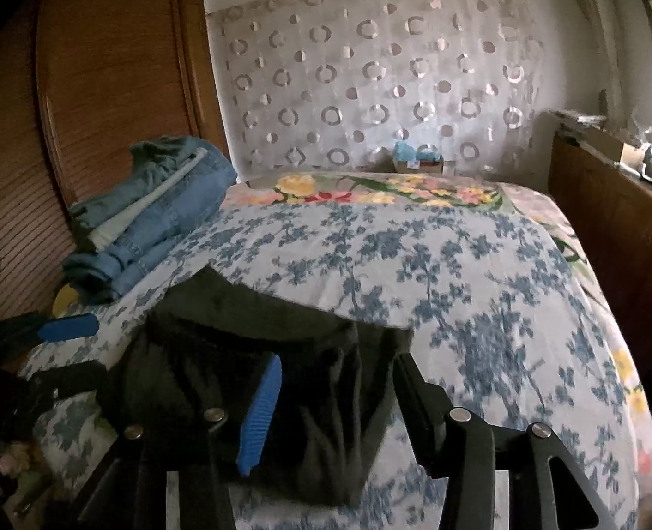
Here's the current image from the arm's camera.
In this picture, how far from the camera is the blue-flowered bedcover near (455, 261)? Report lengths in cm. 27.7
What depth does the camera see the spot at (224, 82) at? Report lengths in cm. 171.1
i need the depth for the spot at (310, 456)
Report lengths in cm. 12.3
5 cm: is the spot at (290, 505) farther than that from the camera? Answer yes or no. yes
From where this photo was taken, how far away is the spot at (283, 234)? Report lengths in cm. 37.7
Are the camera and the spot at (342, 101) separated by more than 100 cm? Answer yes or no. yes
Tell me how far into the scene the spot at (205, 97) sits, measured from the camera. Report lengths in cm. 166.4
